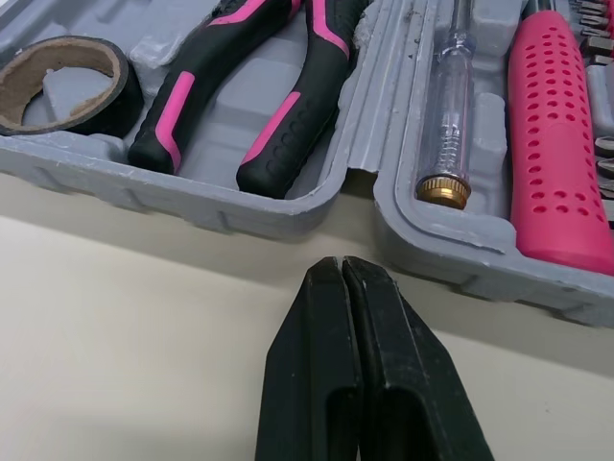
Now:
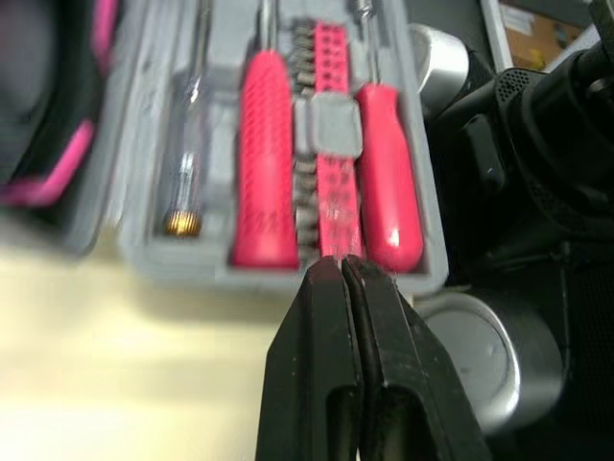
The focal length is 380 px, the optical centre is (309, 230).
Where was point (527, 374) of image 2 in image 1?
out of view
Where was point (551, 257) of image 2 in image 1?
out of view
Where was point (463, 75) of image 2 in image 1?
out of view
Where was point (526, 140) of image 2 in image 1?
out of view
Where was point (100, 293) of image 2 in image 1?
hidden
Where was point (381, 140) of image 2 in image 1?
out of view
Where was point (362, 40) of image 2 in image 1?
out of view
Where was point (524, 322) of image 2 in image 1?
out of view
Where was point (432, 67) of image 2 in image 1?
out of view
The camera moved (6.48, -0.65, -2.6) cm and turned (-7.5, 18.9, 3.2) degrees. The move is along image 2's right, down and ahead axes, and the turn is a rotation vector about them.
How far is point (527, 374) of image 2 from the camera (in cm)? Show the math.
Same point in image 1: out of view, so can't triangulate
Estimated depth ≈ 20.9 cm
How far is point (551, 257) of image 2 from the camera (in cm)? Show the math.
Same point in image 1: out of view, so can't triangulate
Estimated depth ≈ 23.2 cm
